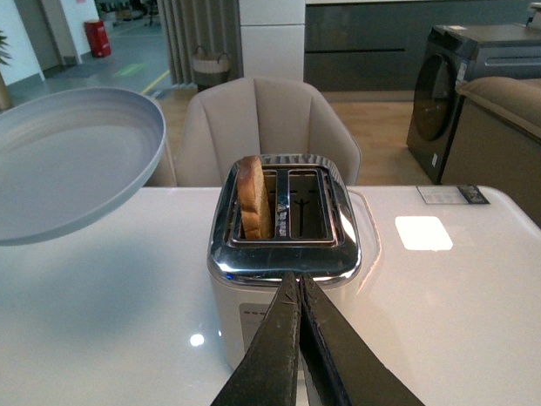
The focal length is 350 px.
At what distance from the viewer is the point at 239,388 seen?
6.0 cm

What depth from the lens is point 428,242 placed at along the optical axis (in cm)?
62.9

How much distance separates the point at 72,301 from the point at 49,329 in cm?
5.1

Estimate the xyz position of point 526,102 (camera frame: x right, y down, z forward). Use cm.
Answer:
(103.7, -40.7, 140.0)

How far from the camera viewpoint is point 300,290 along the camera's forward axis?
0.290 feet

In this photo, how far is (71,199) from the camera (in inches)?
11.57

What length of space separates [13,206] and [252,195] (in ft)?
0.706

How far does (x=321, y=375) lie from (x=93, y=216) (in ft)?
0.765

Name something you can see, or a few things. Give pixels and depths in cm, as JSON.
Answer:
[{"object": "bread", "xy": [253, 199], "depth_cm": 36.5}]

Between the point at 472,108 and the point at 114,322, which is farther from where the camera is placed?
the point at 472,108

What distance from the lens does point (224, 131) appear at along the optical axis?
0.930m

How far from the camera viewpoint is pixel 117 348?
1.515 ft

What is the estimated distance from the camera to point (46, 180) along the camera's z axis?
12.51 inches

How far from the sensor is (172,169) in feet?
2.762

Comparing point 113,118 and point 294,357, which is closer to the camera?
point 294,357

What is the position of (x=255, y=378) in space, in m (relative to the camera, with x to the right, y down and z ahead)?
(-0.003, 0.032, 0.062)

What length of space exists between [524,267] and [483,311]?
147mm
